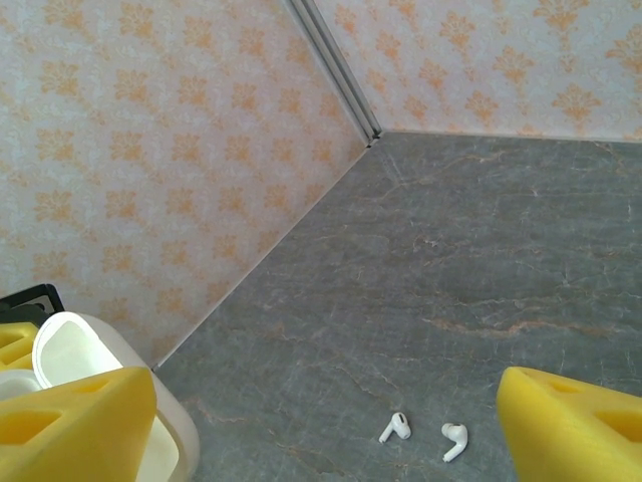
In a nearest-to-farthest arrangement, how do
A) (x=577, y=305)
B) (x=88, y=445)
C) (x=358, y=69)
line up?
(x=88, y=445)
(x=577, y=305)
(x=358, y=69)

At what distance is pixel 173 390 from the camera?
0.60 metres

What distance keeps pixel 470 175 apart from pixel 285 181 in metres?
0.38

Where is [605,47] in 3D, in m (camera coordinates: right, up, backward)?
(0.312, 0.212, -0.433)

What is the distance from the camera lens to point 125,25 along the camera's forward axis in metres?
0.59

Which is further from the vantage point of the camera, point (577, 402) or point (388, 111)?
point (388, 111)

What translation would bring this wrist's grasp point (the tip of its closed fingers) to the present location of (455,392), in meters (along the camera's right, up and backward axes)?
(0.123, -0.111, -0.276)

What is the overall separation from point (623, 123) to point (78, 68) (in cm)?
74.5

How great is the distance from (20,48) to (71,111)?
93 mm

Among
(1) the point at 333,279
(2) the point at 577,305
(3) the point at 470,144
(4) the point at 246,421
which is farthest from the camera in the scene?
(3) the point at 470,144

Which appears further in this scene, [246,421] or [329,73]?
[329,73]

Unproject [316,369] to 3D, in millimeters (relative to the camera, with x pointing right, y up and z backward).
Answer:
(-10, -160, -478)

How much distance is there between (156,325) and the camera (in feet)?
2.39

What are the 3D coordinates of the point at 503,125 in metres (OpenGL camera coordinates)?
(0.280, 0.177, -0.613)

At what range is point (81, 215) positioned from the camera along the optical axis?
0.62m

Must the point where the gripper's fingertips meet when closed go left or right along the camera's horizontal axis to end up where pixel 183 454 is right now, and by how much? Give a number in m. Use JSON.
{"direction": "left", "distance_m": 0.035}

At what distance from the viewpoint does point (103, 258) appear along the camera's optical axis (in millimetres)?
651

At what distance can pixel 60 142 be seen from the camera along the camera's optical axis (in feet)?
1.91

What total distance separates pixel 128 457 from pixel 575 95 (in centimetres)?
59.4

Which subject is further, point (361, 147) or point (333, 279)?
point (361, 147)

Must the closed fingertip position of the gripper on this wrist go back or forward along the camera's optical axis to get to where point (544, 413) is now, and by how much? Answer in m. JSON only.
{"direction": "back", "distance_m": 0.018}

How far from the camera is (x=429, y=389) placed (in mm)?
385

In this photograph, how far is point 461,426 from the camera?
333 mm

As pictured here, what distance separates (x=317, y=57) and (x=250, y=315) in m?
0.51

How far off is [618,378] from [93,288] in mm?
711

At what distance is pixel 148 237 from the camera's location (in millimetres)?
685

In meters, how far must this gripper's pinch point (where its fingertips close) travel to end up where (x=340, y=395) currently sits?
0.37
